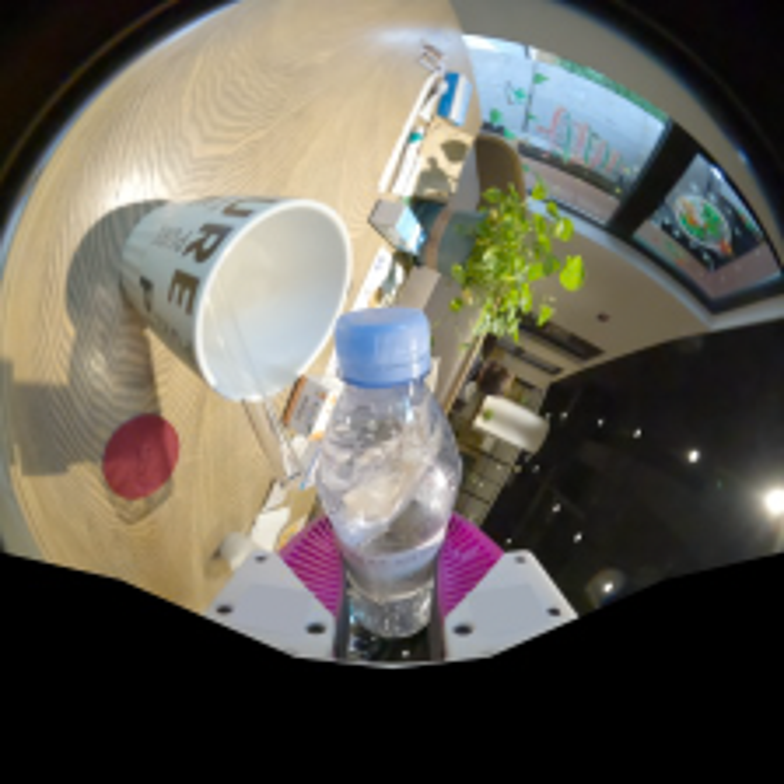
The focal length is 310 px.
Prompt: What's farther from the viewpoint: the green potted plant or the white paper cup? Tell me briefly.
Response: My answer is the green potted plant.

